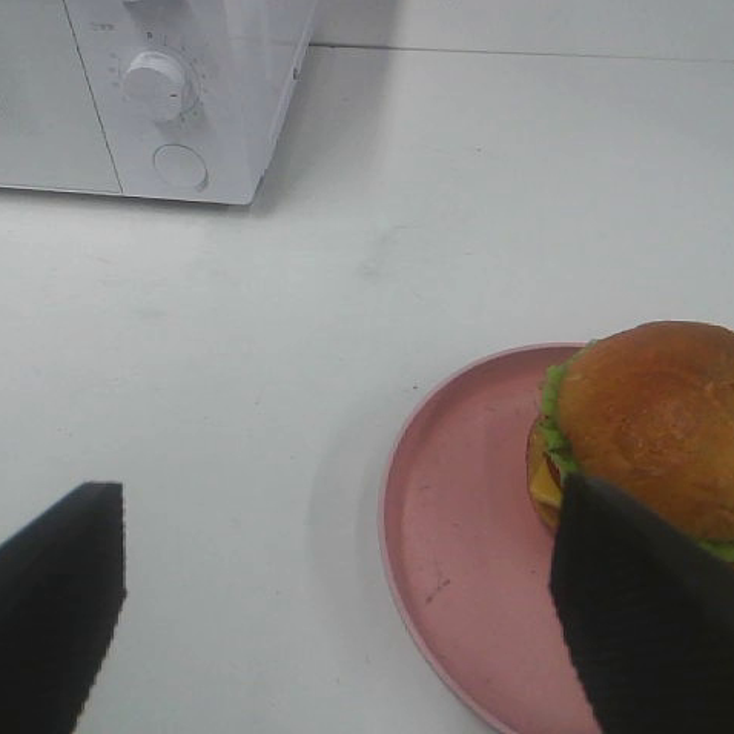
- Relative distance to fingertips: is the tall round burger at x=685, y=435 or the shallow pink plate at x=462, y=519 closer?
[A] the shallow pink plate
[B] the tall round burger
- [B]
